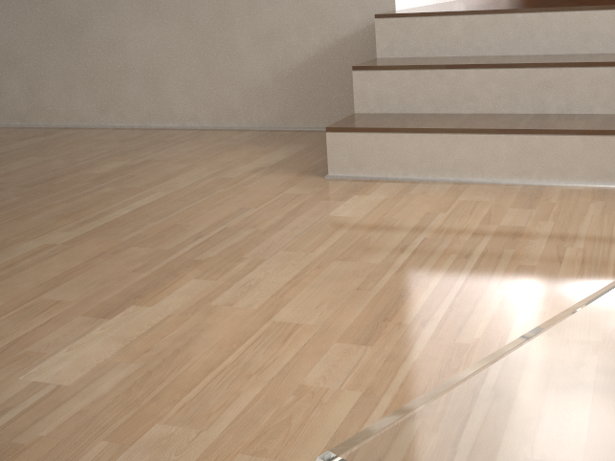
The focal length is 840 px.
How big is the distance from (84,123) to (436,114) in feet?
5.87

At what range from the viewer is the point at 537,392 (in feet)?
2.16

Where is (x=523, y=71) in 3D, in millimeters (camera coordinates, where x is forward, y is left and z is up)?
(2396, -635, 461)

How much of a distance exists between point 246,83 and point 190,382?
218 centimetres

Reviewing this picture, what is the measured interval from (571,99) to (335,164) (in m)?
0.71

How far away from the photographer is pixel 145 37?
3.44 metres

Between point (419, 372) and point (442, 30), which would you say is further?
point (442, 30)

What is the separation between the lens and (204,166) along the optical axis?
8.95 feet

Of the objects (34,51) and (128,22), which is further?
(34,51)

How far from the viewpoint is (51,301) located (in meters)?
1.65

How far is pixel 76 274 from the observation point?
1795 millimetres

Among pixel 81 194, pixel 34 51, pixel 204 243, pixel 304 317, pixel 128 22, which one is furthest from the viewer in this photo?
pixel 34 51

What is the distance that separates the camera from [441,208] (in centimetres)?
207

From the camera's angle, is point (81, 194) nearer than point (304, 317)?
No

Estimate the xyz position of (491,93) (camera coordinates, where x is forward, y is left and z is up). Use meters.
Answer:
(2.45, -0.55, 0.40)

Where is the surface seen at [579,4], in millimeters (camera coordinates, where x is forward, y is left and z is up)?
(2654, -900, 739)

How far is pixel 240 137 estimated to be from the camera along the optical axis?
10.5 feet

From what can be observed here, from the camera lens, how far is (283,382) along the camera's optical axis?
4.16ft

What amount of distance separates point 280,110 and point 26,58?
48.9 inches

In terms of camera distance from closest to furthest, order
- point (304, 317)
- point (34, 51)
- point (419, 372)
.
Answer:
point (419, 372) → point (304, 317) → point (34, 51)

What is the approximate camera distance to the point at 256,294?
1610 millimetres

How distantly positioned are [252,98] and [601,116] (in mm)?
1473

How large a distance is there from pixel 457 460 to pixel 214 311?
100cm
